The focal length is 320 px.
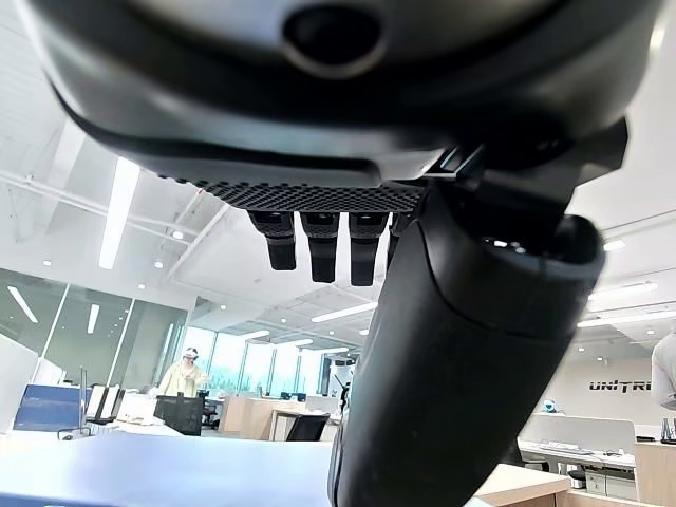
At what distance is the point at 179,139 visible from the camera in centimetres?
5.1

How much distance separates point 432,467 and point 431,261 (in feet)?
0.145

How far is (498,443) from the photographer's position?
6.1cm

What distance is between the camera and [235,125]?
0.155 ft

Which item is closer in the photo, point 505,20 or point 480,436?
point 505,20

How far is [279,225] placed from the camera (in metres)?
0.152

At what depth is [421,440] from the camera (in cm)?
6.4

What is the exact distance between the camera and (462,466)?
6.4 cm

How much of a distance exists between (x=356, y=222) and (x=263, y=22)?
0.351ft

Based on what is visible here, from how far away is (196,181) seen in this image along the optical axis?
0.066 metres

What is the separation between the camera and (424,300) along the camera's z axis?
0.055 meters

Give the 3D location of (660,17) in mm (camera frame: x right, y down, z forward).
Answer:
(35, -28, 35)

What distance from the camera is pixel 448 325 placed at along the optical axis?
0.175 feet

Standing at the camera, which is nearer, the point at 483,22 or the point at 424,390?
the point at 483,22

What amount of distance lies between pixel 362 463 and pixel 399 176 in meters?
0.065

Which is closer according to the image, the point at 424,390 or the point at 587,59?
the point at 587,59

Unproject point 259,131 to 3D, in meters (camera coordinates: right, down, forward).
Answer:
(-0.014, -0.020, 0.048)

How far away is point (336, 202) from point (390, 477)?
0.074 meters

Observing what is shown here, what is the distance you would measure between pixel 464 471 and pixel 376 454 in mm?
18

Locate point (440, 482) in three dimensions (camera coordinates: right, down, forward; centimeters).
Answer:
(1.9, 4.6, 6.7)

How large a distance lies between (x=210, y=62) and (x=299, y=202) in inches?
2.22
